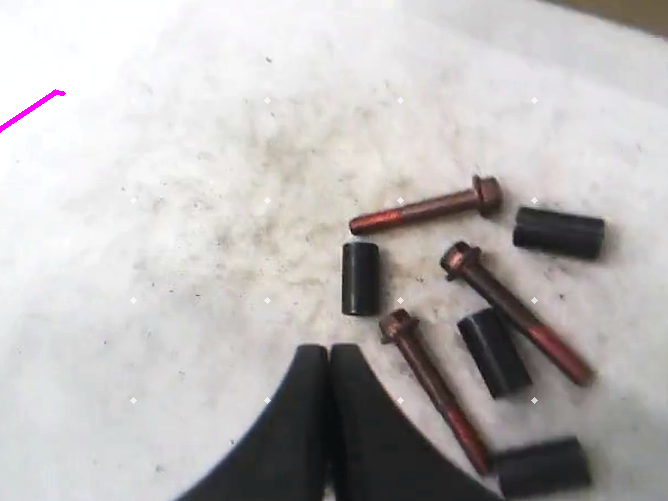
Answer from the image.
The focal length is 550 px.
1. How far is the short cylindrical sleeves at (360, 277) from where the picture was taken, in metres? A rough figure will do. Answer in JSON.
{"estimate_m": 0.26}
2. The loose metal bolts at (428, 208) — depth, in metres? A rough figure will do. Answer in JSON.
{"estimate_m": 0.25}
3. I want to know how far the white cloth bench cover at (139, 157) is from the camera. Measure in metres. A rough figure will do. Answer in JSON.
{"estimate_m": 0.34}
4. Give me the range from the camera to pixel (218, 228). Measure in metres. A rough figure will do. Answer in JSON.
{"estimate_m": 0.31}
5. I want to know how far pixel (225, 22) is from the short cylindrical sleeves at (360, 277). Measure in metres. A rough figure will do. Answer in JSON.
{"estimate_m": 0.19}
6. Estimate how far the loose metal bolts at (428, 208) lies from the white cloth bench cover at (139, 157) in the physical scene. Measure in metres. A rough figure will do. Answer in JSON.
{"estimate_m": 0.19}
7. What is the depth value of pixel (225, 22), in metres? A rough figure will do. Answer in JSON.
{"estimate_m": 0.34}
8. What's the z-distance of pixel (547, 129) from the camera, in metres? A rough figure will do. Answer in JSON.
{"estimate_m": 0.25}
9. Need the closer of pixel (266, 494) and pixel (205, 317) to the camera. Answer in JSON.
{"estimate": "pixel (266, 494)"}
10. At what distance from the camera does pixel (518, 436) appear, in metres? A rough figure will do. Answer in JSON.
{"estimate_m": 0.23}
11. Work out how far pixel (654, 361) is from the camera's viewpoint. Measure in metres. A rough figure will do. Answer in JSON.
{"estimate_m": 0.22}
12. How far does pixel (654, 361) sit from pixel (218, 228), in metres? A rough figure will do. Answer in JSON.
{"estimate_m": 0.22}
